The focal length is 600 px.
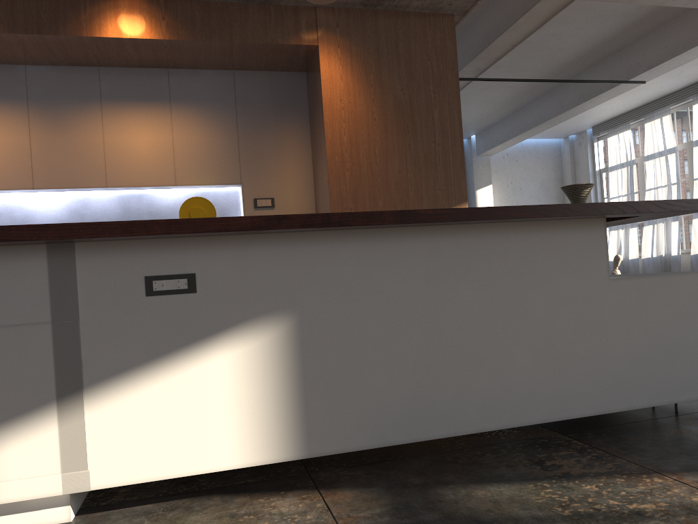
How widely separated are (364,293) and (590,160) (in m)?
13.8

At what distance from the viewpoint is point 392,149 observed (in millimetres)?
4469

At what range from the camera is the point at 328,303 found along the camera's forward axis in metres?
2.18

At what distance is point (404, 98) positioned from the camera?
451 centimetres

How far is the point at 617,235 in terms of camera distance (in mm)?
13633

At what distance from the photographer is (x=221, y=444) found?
6.77ft

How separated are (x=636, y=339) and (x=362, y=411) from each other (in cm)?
121

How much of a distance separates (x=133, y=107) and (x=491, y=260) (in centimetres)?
335

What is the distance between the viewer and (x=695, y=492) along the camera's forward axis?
6.10 feet

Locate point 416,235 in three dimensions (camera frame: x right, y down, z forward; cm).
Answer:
(16, -15, 227)

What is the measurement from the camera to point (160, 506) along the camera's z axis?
207 centimetres

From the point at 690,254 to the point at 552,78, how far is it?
15.2ft

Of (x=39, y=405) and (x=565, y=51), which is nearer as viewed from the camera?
(x=39, y=405)

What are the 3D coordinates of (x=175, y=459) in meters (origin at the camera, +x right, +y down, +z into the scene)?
(-0.67, 0.62, 2.02)

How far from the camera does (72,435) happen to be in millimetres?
1938

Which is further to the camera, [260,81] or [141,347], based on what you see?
[260,81]

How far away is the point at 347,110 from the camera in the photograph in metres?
4.39

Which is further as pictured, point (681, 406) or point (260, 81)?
point (260, 81)

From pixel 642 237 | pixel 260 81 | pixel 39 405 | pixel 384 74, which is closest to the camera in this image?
pixel 39 405

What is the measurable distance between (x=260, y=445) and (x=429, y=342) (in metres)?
0.72

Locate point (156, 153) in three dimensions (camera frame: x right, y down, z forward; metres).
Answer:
(-1.65, -0.92, 4.55)

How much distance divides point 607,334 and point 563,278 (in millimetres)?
308

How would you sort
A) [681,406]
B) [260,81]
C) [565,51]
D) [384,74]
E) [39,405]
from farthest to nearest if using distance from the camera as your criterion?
[565,51] → [260,81] → [384,74] → [681,406] → [39,405]
